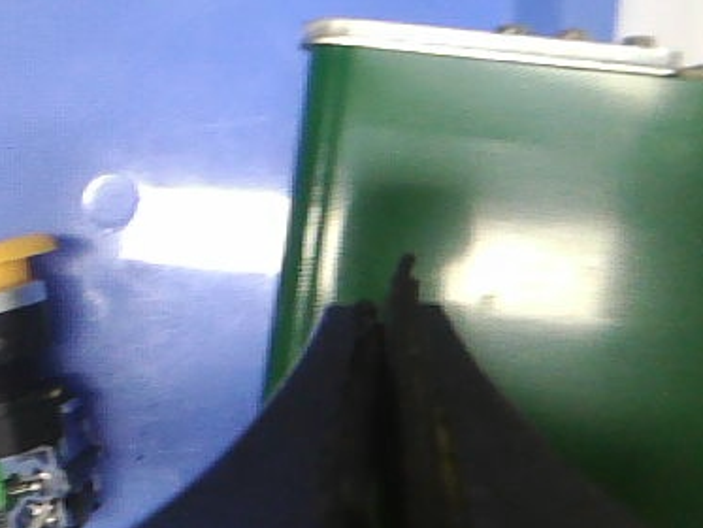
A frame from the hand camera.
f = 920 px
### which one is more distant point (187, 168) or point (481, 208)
Point (187, 168).

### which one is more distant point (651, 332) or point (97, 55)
Point (97, 55).

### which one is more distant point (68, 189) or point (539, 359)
Point (68, 189).

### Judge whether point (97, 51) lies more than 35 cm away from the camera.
No.

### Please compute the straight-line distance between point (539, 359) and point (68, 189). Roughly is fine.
About 14 cm.

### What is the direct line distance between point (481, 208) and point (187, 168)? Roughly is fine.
About 10 cm.

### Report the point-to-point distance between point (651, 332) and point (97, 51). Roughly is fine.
About 17 cm.

